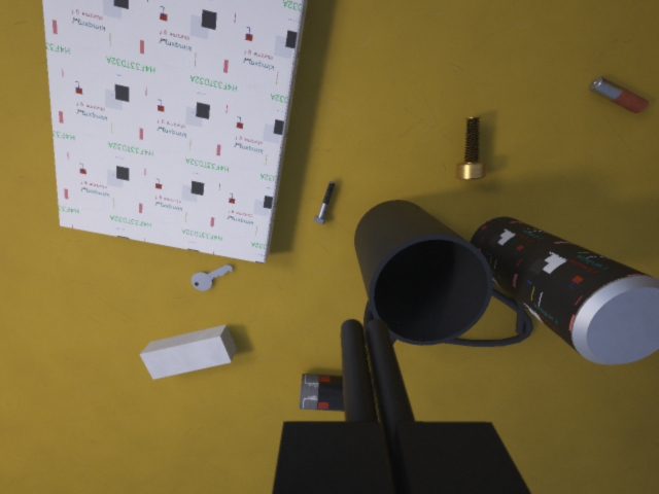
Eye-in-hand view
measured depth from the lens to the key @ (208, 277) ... 28.9cm
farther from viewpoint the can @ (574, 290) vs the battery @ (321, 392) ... the battery
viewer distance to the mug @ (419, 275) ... 27.4cm
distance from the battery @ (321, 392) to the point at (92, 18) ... 34.3cm
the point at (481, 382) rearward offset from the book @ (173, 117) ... 10.9cm
